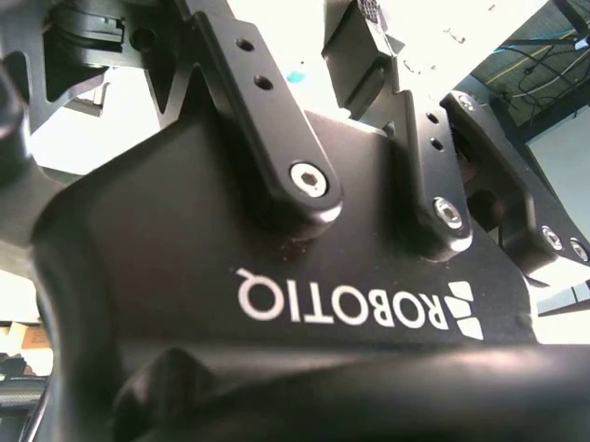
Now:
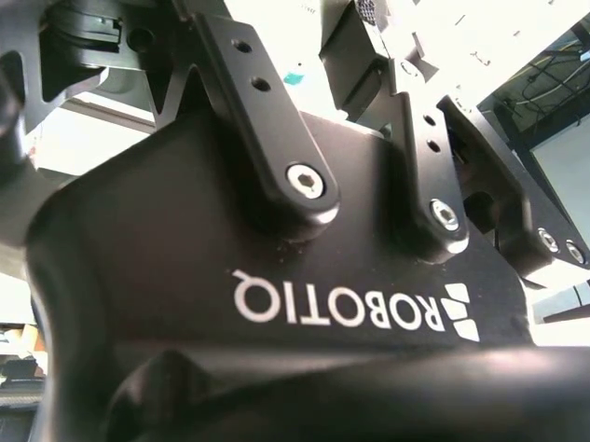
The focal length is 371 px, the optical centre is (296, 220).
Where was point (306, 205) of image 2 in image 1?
moved
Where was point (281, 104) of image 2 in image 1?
moved
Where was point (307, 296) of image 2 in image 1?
moved
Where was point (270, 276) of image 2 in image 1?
moved
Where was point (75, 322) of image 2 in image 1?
on the gripper
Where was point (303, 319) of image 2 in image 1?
moved
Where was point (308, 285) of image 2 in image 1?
moved
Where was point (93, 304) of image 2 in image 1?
on the gripper
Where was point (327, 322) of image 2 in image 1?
moved
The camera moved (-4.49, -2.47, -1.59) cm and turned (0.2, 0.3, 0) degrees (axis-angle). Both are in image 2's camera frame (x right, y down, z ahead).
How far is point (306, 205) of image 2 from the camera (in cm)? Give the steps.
In image 1: it moved, so can't triangulate
Depth ≈ 6.3 cm
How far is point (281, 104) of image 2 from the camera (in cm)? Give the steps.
In image 1: it moved, so can't triangulate
Depth ≈ 7.7 cm
